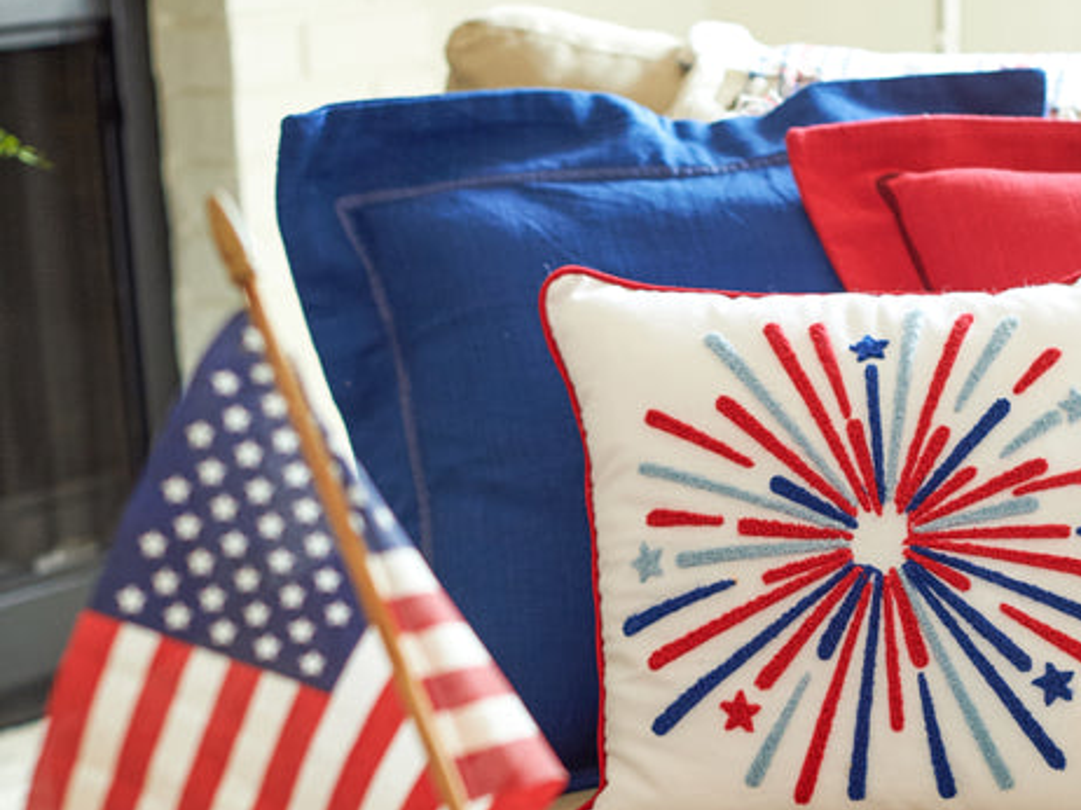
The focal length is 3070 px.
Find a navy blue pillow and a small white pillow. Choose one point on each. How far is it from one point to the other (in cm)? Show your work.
Navy blue pillow: pixel (469, 310), depth: about 234.6 cm
Small white pillow: pixel (880, 558), depth: about 218.7 cm
Difference across the image: about 36.0 cm
Depth difference = 234.6 - 218.7 = 15.9 cm
Total distance = sqrt(difference across the image^2 + depth difference^2) = sqrt(36.0^2 + 15.9^2) = 39.4 cm
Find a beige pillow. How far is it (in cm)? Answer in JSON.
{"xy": [565, 55], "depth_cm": 267.2}
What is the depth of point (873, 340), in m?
2.219
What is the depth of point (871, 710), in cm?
217.4
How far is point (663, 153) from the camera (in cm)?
244.2
